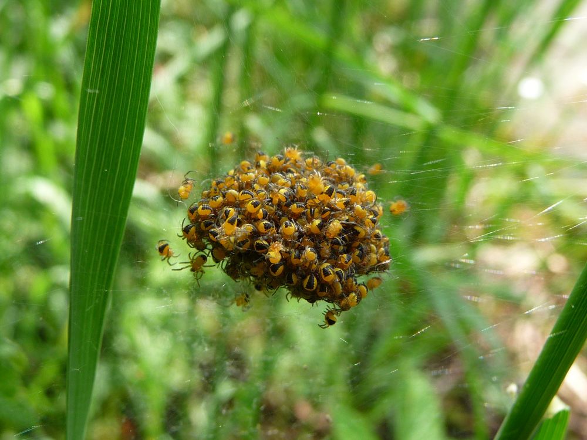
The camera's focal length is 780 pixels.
Operator: From the viewpoint of this shot, is the baby spider @ (195, 265) under 100 millimetres away?
Robot: Yes
Operator: distance from camera to the spot at pixel (117, 130)?
Robot: Approximately 70 millimetres.
Operator: depth of the dense spider cluster @ (292, 229)
Robot: About 72 millimetres from the camera.
Operator: I want to know how far the spot at pixel (137, 85) is from the camera.
Robot: Approximately 69 millimetres.
Operator: the spot at pixel (141, 43) further than 100 millimetres from cam
Robot: No
Operator: does the spot at pixel (211, 307) sit further than 36 millimetres away from the lens
Robot: Yes
Operator: how far between the spot at pixel (117, 130) and the baby spider @ (195, 265)
Robot: Somewhere around 16 millimetres.
